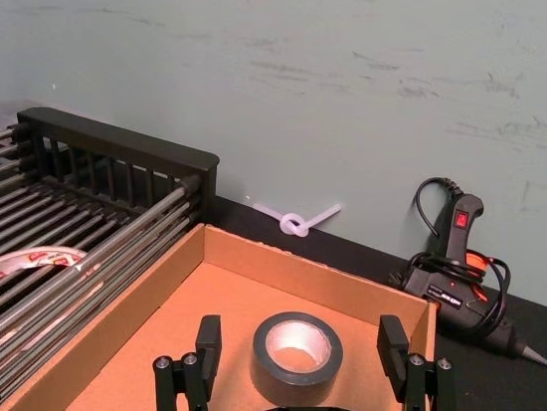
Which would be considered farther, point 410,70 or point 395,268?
point 395,268

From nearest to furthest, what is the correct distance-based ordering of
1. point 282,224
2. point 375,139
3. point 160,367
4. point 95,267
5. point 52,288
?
point 160,367 → point 52,288 → point 95,267 → point 375,139 → point 282,224

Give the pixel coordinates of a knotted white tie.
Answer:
[294, 223]

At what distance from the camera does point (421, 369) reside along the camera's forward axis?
0.148 m

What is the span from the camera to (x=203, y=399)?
142 mm

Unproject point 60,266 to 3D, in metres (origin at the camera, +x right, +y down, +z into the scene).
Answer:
(-0.172, 0.049, 0.320)

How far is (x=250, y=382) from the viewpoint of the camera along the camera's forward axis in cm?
26.0

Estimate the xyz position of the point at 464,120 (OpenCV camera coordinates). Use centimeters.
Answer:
(15.3, -6.8, 30.8)

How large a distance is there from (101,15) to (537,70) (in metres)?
0.415

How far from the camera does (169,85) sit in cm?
42.3

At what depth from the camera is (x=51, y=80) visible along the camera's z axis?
0.503 meters

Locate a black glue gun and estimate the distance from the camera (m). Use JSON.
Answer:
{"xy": [456, 265], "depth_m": 0.301}

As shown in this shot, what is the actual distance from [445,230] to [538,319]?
12.1 centimetres

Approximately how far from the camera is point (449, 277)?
1.003 ft

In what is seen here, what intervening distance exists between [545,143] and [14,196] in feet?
1.567

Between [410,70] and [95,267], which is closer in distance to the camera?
[95,267]

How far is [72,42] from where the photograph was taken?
459 millimetres

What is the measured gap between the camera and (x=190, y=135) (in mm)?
442

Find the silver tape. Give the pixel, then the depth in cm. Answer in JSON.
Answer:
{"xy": [296, 348], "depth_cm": 28.5}

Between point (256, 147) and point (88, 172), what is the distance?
17.8 cm
